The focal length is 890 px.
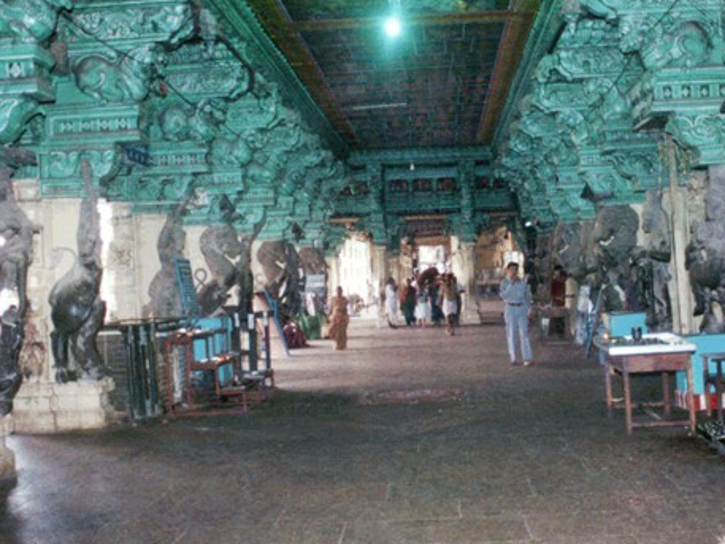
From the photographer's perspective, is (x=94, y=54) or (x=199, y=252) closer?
(x=94, y=54)

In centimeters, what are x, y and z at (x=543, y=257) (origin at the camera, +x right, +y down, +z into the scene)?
(542, -43, 2626)

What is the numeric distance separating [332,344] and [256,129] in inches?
339

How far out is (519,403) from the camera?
33.0 feet

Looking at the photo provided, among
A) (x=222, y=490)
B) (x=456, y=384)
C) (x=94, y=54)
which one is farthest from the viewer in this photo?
(x=456, y=384)

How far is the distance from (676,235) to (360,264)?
27102 millimetres

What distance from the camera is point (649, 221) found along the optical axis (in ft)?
45.1

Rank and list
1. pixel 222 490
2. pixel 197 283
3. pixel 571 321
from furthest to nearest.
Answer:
pixel 571 321 > pixel 197 283 > pixel 222 490

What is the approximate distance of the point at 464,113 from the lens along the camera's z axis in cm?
2018

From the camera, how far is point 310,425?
9.30 m

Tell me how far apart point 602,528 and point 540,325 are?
57.1 ft

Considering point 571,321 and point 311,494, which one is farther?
point 571,321

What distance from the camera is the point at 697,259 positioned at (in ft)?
29.9

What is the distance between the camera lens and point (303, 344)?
21.0 meters

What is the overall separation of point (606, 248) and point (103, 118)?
832cm

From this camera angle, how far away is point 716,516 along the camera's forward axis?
508 cm

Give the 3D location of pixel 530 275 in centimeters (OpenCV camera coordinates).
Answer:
(557, 10, 2904)

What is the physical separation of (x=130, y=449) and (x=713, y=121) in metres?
6.48

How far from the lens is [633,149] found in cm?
1299

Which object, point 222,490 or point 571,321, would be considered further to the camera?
point 571,321

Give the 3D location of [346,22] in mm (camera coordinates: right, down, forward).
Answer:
(-216, -3526, 12575)

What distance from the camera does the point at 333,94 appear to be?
17.6m

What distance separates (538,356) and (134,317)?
740 centimetres
